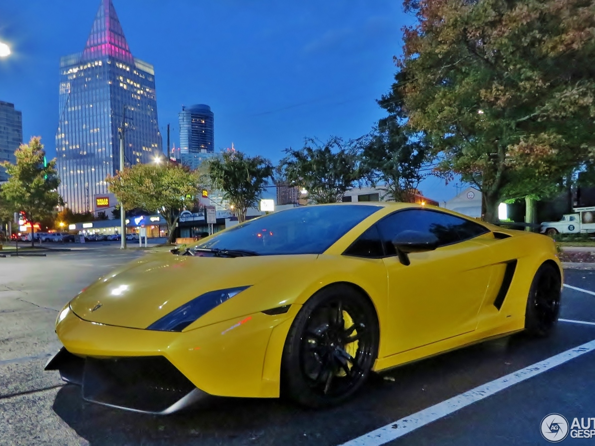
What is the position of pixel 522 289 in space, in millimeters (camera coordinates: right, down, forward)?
(1845, 545, 3810)

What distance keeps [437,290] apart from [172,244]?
29.1 metres

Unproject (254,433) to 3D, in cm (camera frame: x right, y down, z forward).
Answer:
(-22, 106, 233)

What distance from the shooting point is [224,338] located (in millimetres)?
2232

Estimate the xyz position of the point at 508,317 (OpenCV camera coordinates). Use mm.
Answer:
(1674, 748, 3678)

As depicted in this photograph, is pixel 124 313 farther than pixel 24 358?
No

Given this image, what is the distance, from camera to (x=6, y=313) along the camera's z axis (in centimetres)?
597

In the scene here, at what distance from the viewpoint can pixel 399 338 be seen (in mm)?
2908

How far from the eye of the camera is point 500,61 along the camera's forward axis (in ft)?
41.7

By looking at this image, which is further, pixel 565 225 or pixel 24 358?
pixel 565 225

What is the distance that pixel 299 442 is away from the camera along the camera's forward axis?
2.24 metres

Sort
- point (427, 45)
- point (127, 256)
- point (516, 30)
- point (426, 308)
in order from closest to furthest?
point (426, 308) < point (516, 30) < point (427, 45) < point (127, 256)

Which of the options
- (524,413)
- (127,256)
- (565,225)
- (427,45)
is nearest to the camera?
(524,413)

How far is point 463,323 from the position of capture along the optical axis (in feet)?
10.9

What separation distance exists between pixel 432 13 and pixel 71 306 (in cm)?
1325

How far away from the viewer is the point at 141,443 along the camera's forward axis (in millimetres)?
2230

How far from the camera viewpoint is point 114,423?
2459 mm

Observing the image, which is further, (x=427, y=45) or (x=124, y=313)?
(x=427, y=45)

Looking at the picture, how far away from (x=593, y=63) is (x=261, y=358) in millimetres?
13491

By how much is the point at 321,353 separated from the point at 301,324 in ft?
0.91

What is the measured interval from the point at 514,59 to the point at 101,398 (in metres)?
12.9

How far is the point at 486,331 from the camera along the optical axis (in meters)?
3.50

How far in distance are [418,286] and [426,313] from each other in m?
0.19
